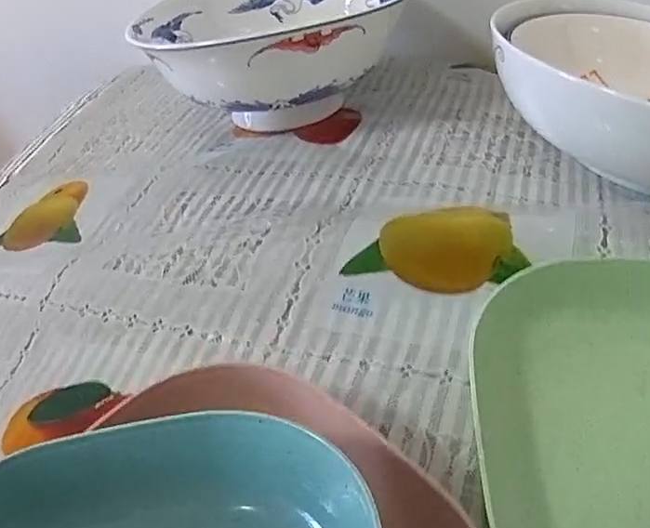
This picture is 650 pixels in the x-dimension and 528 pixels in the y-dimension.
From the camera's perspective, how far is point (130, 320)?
248 mm

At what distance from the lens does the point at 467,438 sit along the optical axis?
0.180 m

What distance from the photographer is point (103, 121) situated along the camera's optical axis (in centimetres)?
42.3

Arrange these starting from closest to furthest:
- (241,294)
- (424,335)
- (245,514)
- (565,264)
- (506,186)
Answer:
(245,514) → (565,264) → (424,335) → (241,294) → (506,186)

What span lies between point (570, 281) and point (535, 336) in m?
0.025

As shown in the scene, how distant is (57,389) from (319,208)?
14.9cm

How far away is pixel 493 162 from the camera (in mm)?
302

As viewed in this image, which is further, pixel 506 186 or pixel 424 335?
pixel 506 186

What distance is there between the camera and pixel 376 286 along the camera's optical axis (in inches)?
9.26

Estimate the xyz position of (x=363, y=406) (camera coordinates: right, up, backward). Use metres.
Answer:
(0.013, -0.050, -0.196)

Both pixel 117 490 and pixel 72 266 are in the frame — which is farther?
pixel 72 266

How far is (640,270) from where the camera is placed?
19.5 centimetres

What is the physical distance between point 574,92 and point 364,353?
14.7 cm

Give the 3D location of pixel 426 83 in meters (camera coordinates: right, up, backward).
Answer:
(0.067, 0.131, -0.390)

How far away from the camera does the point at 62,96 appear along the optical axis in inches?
22.06

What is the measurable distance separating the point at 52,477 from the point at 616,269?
20.5cm

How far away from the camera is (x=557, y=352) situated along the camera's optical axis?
0.652 feet

